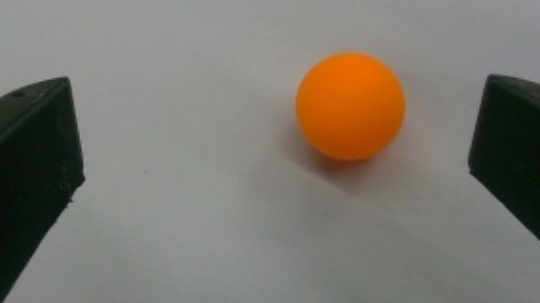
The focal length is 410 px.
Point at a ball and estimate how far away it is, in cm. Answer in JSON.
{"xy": [351, 106], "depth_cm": 14.4}
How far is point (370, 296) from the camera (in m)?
0.142
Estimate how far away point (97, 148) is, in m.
0.190
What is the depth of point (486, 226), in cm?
14.6
